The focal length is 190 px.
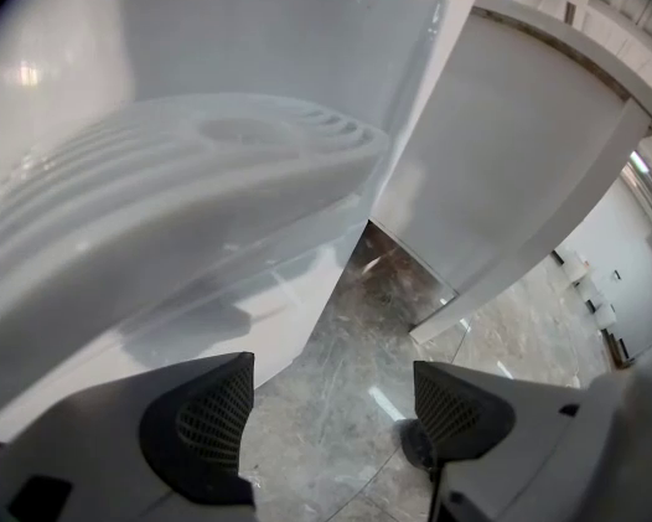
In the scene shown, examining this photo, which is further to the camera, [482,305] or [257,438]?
[482,305]

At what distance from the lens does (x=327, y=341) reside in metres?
0.455

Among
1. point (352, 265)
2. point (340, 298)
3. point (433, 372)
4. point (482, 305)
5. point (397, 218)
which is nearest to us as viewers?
point (433, 372)

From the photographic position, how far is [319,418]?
329mm

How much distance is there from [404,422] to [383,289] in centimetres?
40.6

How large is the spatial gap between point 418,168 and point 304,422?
2.001ft

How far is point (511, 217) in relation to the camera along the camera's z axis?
0.254 m

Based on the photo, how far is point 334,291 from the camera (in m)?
0.564

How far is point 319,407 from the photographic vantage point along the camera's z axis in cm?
34.5

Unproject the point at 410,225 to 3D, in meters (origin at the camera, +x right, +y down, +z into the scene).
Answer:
(0.211, -0.093, 0.440)

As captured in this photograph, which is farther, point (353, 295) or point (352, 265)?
point (352, 265)

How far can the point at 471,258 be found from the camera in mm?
345

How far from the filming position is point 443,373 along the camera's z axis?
0.195 feet

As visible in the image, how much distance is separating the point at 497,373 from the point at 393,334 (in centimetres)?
49.7

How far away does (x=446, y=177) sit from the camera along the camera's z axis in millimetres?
331

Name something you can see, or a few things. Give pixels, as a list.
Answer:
- white column [524, 174]

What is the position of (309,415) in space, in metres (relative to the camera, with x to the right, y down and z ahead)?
(-0.042, 0.333, 0.329)

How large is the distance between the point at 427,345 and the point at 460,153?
1.744 feet
